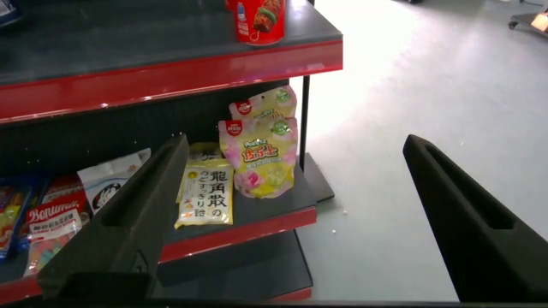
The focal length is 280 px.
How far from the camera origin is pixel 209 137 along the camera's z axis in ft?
2.80

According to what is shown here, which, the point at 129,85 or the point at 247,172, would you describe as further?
the point at 247,172

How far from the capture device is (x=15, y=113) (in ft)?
1.04

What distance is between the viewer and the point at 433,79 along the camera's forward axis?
214.7cm

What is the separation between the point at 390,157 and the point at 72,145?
148.8 cm

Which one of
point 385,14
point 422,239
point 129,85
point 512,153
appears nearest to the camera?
point 129,85

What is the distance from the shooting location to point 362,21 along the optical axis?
2.80 m

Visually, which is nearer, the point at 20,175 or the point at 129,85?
the point at 129,85

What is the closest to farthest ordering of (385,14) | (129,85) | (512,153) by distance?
1. (129,85)
2. (512,153)
3. (385,14)

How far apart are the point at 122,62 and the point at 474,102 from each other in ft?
7.41

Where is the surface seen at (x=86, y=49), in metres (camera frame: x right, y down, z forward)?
(-0.248, -0.135, 0.371)

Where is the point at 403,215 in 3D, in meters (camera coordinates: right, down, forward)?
(0.609, 0.299, 1.374)

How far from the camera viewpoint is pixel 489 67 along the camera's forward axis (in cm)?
225.7

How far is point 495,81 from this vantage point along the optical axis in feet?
7.00

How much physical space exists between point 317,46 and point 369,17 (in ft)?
9.53

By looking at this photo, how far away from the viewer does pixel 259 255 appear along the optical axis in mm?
1054

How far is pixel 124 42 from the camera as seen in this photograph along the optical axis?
38.4cm

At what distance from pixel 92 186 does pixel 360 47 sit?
2.33 meters

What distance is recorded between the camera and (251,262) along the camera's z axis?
103.7cm

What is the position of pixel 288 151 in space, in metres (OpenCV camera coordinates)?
(0.027, -0.004, 0.646)

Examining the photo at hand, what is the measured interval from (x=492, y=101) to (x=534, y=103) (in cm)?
26.5

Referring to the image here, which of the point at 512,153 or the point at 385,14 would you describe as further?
the point at 385,14

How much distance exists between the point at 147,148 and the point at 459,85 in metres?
2.18
